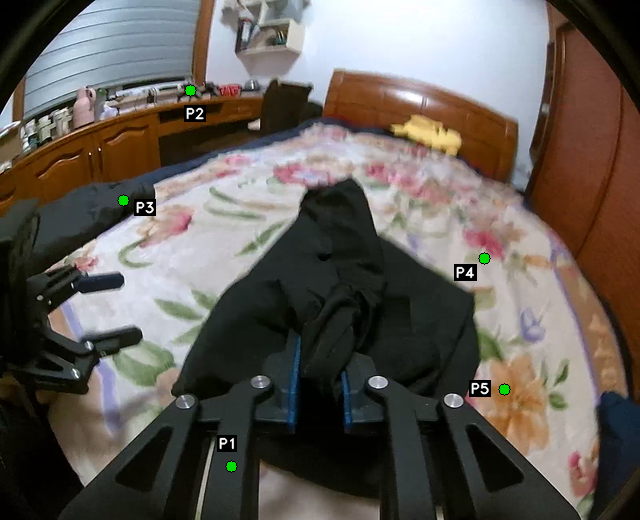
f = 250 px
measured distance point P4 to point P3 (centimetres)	79.4
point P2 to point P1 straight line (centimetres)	183.6
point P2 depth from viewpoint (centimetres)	112.4
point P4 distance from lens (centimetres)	43.3
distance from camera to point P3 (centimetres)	40.5
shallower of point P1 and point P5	point P1
